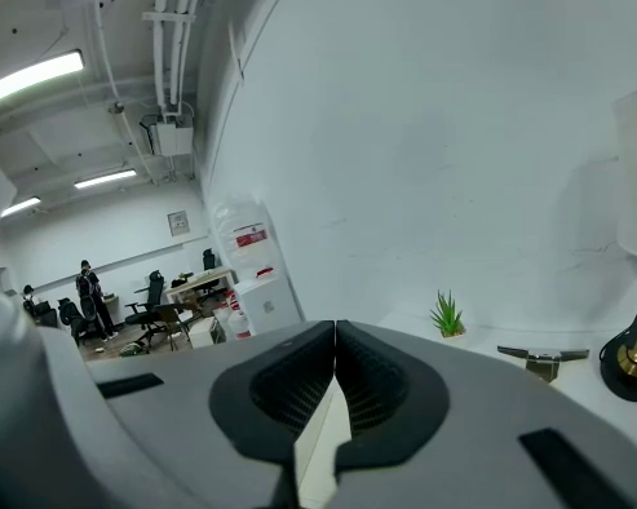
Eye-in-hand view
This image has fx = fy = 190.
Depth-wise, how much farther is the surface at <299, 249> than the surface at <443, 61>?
27.8 inches
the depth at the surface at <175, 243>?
166.1 inches
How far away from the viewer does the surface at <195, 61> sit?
60.8 inches
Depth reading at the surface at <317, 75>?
18.5 inches
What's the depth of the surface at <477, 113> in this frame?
8.6 inches
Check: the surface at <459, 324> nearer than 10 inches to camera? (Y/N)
N
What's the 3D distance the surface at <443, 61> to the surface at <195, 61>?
120.6 inches
